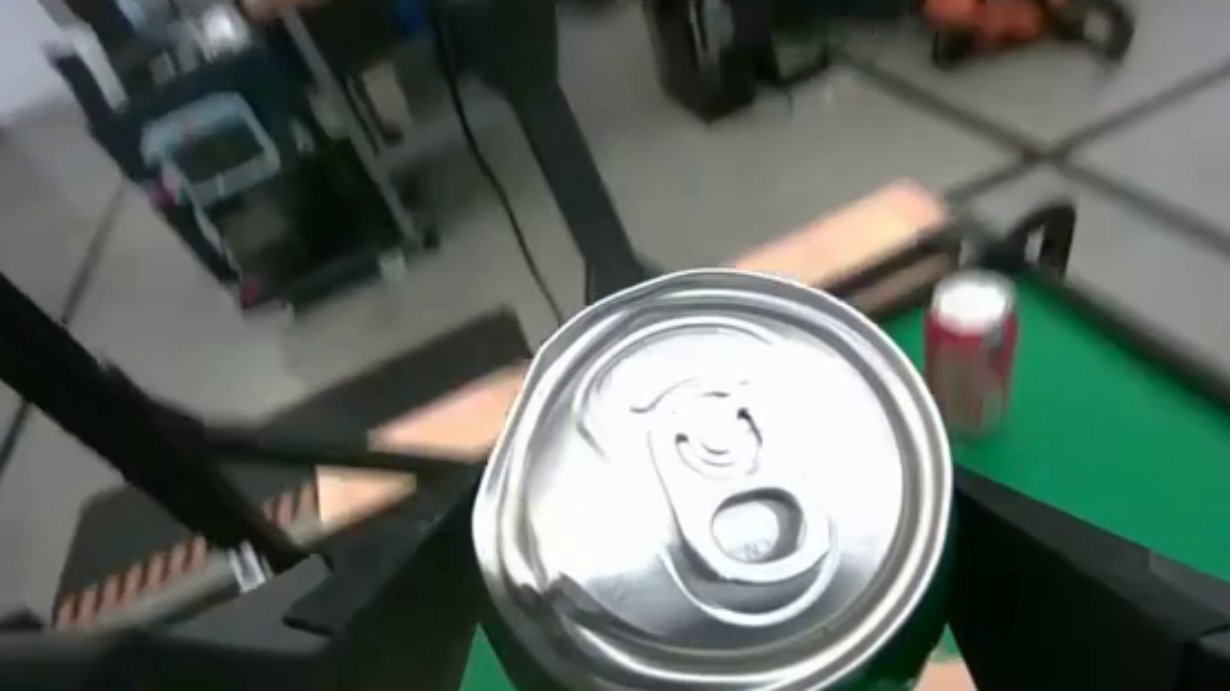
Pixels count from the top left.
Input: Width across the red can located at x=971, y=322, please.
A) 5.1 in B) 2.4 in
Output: B
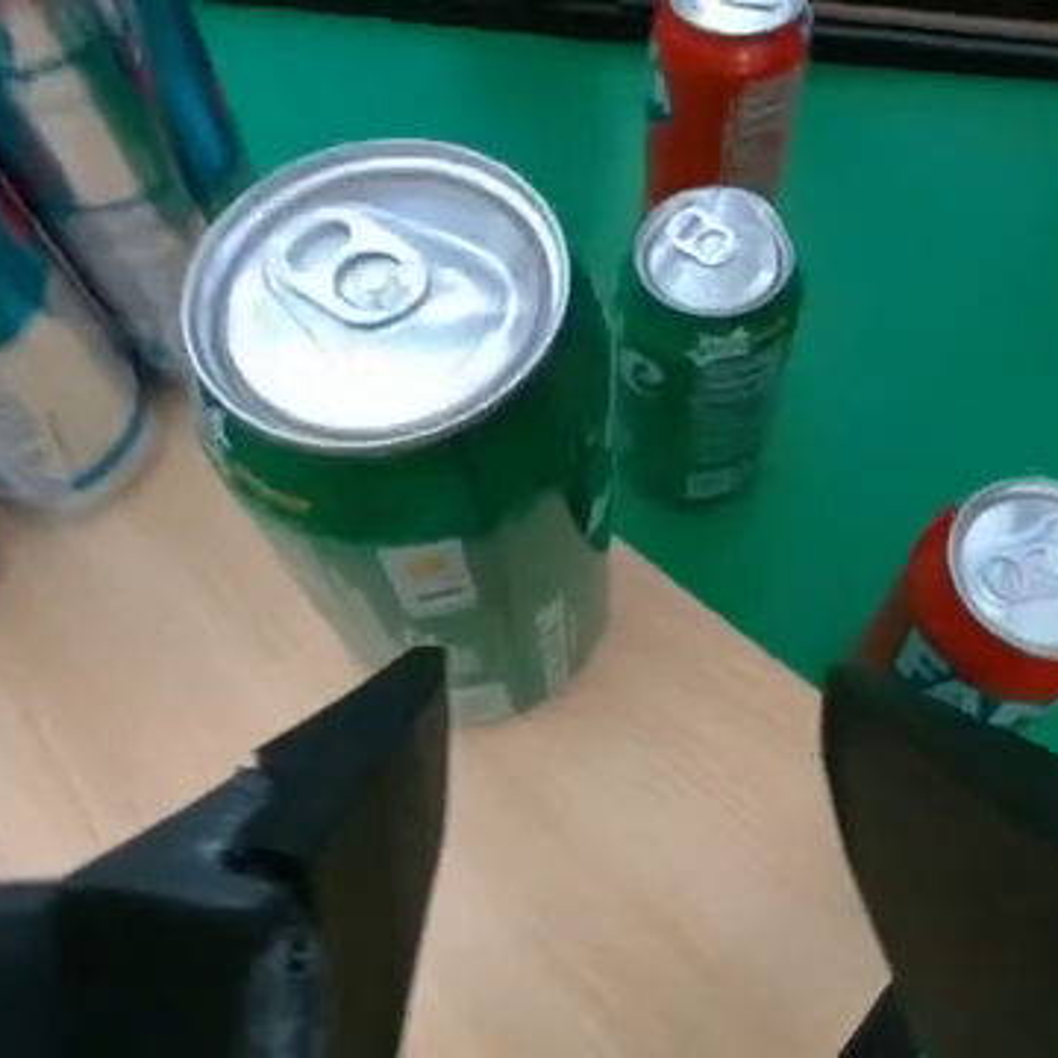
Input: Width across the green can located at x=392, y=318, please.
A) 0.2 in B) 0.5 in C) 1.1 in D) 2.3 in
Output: D
